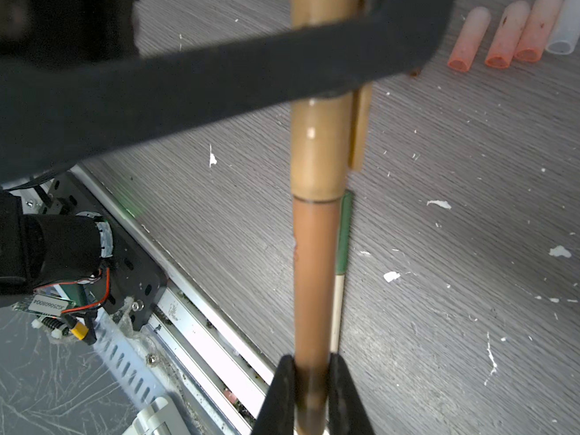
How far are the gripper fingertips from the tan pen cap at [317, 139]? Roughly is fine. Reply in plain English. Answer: Something like 0.07 metres.
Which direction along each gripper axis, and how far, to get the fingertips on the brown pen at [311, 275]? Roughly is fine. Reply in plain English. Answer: Should be 0.00 metres right, 0.04 metres up and 0.00 metres back.
